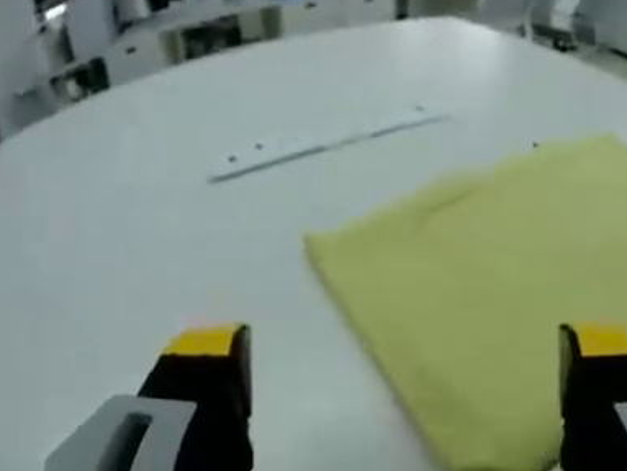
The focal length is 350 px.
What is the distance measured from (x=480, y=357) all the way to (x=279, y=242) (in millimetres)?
159

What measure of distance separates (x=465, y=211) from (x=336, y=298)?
119 millimetres

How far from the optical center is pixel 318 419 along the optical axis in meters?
0.161

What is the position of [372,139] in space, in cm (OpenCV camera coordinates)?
(6.0, -10.0, 35.0)

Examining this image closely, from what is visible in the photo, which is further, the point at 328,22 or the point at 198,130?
the point at 328,22

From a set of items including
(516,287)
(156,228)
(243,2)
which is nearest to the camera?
(516,287)

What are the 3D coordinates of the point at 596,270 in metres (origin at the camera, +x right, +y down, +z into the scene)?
(0.186, 0.032, 0.178)

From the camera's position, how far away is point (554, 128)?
1.043ft

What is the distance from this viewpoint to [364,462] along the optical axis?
0.141m

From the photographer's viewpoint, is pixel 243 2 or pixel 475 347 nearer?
pixel 475 347

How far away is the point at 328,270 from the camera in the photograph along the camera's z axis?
22.8cm

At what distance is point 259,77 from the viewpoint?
56.5cm

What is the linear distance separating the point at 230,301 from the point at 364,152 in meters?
0.196

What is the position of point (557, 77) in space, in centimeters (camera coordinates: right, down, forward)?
(40.3, -26.2, 43.5)

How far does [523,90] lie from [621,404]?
492mm

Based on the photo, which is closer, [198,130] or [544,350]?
[544,350]

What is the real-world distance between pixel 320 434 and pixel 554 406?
0.388 ft

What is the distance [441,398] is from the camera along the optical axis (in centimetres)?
15.2

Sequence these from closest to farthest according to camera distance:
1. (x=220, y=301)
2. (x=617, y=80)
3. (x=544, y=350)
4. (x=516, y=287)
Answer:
(x=544, y=350) < (x=516, y=287) < (x=220, y=301) < (x=617, y=80)

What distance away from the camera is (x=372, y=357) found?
182 mm

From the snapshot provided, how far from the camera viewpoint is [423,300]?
7.69 inches

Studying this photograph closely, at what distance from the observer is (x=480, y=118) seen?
0.354 m

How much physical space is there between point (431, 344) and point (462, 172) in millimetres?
173
